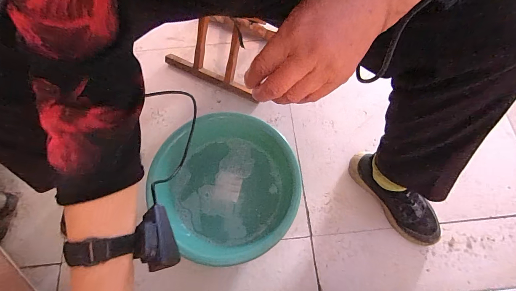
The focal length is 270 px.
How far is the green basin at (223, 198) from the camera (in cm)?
67.1
